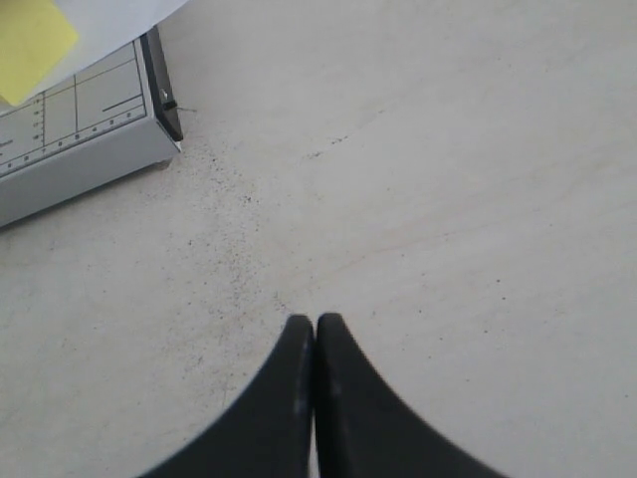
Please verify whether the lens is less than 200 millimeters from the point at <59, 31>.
No.

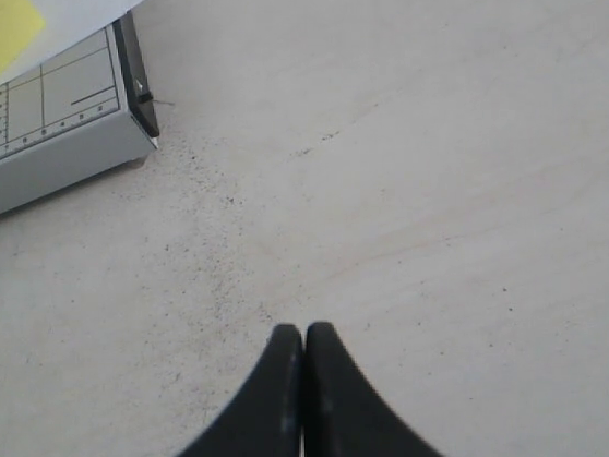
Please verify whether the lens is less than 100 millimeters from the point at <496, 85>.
No.

